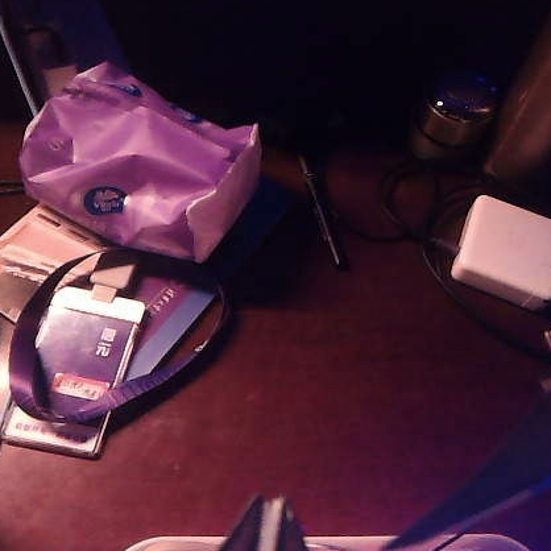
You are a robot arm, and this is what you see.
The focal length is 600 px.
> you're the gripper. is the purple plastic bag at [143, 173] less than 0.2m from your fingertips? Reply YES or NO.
NO
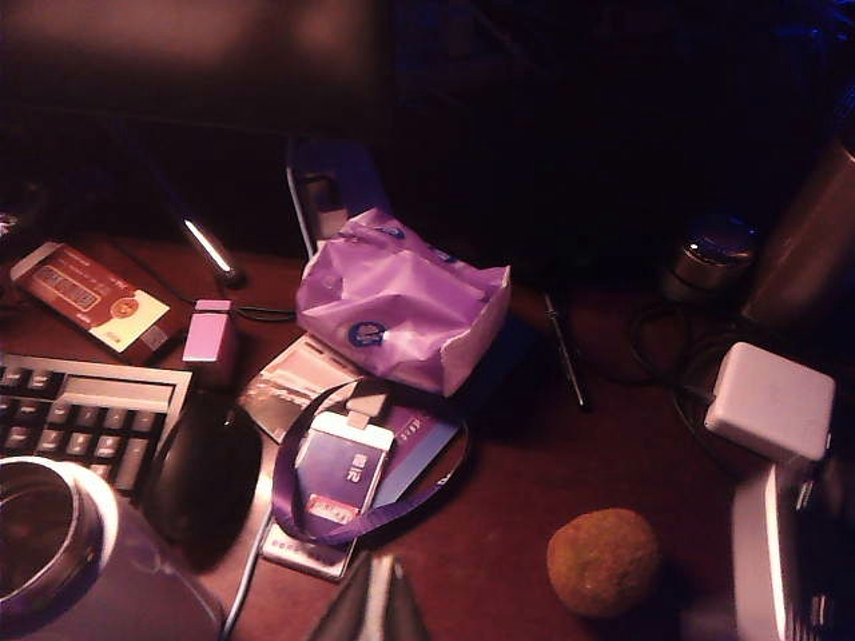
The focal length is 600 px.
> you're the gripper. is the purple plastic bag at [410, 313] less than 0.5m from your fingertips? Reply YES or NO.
YES
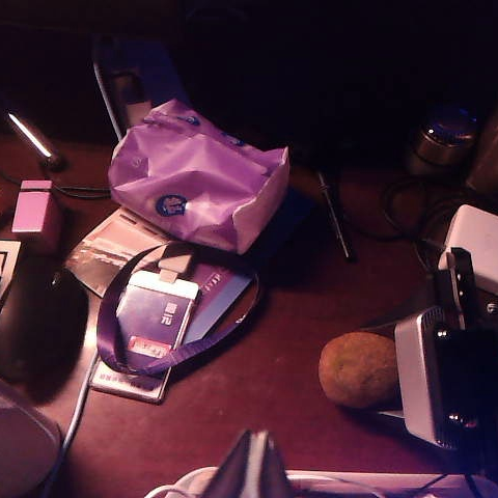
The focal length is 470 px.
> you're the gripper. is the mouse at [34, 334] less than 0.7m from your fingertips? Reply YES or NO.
YES
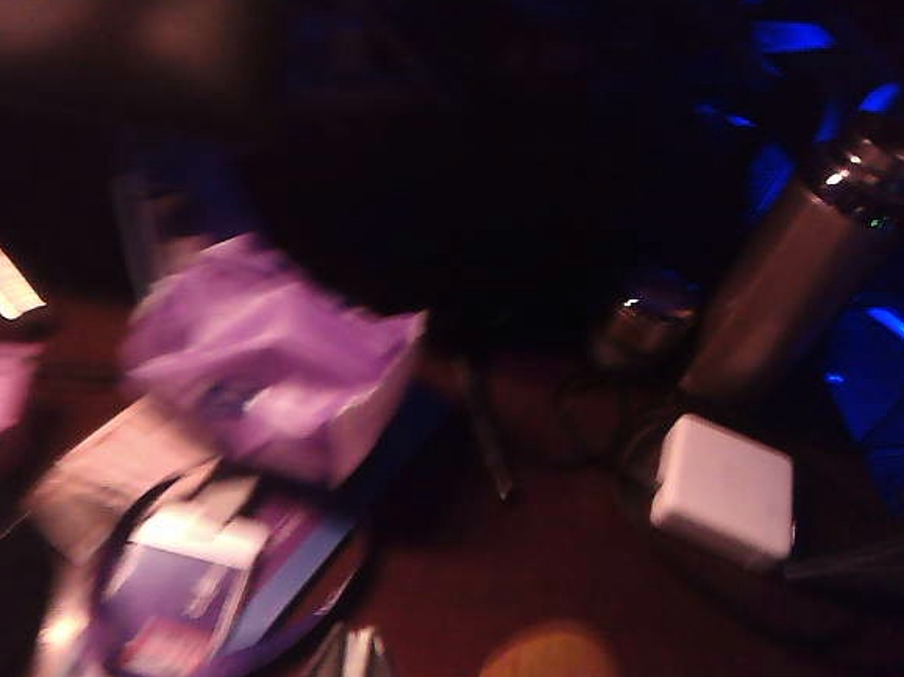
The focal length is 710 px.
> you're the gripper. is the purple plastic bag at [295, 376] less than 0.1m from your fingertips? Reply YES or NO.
NO
